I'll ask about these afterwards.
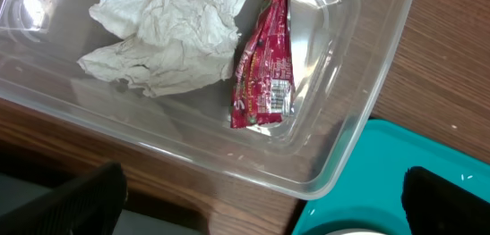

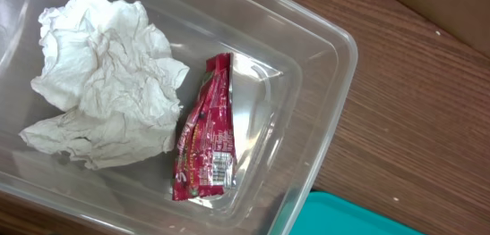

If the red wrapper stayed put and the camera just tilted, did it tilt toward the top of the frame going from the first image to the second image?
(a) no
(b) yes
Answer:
b
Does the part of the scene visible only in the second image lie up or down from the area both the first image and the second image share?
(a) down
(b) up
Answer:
b
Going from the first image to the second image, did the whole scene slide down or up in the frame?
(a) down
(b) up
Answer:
a
